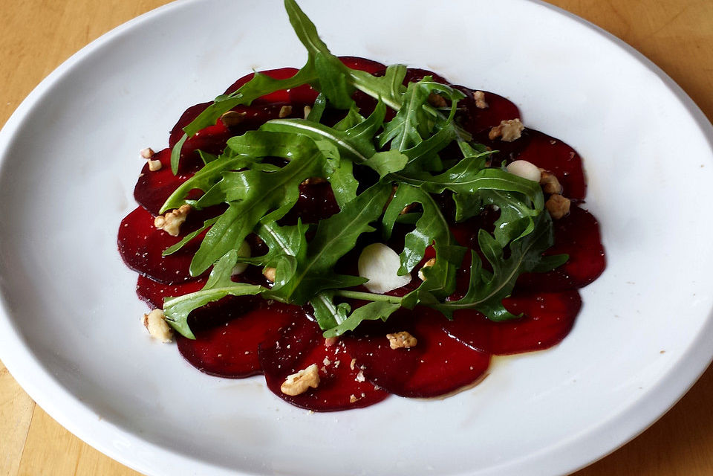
the arugula stem at x=368, y=296 width across:
3 mm
straight-line distance the arugula leaf at x=258, y=192 to the beetroot slice at x=419, y=359:
92 mm
longest extent of the beetroot slice at x=419, y=359:
54 mm
